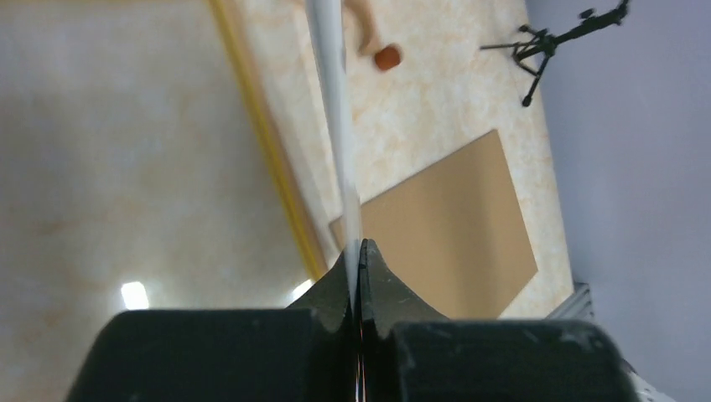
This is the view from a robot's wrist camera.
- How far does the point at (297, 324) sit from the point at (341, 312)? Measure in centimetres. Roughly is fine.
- 5 centimeters.
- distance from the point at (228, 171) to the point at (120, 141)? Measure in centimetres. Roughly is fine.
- 10 centimeters.
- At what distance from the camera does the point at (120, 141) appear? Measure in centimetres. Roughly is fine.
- 32 centimeters.
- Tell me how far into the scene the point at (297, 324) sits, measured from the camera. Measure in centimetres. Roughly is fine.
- 3 centimeters.
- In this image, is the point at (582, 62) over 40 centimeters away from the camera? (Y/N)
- Y.
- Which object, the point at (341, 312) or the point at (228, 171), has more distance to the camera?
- The point at (228, 171).
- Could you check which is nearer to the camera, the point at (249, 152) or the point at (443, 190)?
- The point at (249, 152).
